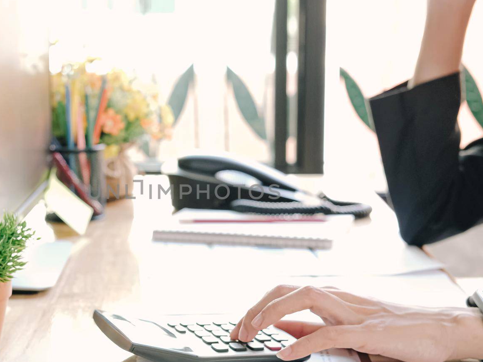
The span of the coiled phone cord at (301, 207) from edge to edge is 0.012 m.
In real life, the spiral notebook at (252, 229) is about 0.204 m long.
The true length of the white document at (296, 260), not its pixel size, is 0.284 m.
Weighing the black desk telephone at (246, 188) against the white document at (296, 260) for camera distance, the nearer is the white document.
